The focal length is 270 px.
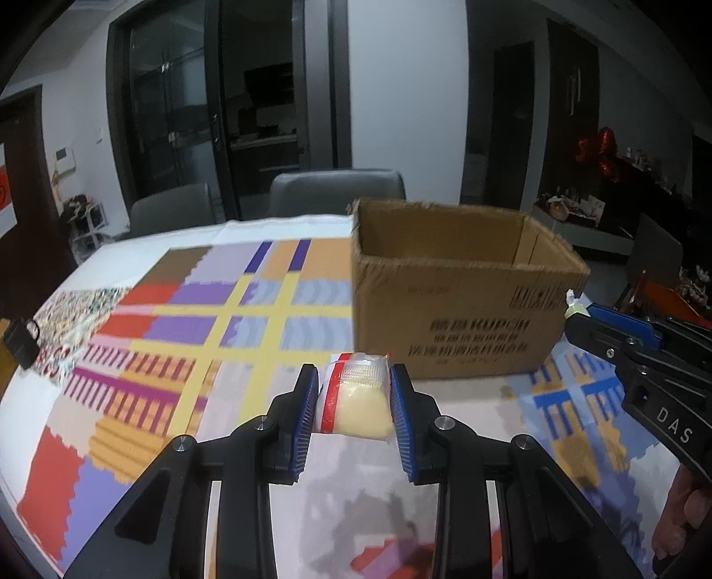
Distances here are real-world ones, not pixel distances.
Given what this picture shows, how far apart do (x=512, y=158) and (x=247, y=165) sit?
3145 mm

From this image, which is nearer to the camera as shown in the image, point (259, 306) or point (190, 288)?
point (259, 306)

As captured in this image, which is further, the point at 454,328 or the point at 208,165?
the point at 208,165

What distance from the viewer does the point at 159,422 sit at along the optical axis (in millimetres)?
237

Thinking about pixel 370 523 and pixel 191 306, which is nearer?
pixel 370 523

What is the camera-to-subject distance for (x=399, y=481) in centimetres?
20.3

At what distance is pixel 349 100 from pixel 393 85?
226mm

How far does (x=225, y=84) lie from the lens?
93.12 inches

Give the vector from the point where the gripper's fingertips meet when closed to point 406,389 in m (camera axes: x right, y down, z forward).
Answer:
(0.020, -0.003, -0.033)

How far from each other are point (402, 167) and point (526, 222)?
44.62 inches

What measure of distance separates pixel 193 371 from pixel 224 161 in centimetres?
145.6

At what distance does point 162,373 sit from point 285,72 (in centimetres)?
358.3

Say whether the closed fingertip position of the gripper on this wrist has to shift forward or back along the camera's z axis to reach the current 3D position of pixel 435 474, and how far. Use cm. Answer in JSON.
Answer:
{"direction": "back", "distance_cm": 6.8}

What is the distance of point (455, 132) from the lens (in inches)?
44.30

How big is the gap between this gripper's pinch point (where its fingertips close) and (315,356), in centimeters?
19.8

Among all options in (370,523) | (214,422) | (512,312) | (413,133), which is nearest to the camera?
(370,523)

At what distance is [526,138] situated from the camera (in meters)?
1.951

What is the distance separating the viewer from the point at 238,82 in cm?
236.5

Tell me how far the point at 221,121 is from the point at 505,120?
292.8 cm

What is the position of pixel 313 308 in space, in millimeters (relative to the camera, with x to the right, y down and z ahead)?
(-56, 8, 393)

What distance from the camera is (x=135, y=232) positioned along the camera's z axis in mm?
732

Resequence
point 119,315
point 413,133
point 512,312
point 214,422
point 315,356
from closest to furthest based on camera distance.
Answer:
point 512,312 → point 214,422 → point 315,356 → point 119,315 → point 413,133

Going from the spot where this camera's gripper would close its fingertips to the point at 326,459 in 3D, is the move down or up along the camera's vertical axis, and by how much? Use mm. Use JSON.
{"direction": "down", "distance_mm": 110}

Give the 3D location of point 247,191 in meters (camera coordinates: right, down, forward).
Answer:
(-1.358, -1.444, 3.152)

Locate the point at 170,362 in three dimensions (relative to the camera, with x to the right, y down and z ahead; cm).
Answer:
(-25.0, 8.1, 31.0)

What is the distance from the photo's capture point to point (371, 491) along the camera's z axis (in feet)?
0.648

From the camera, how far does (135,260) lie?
1.886 feet
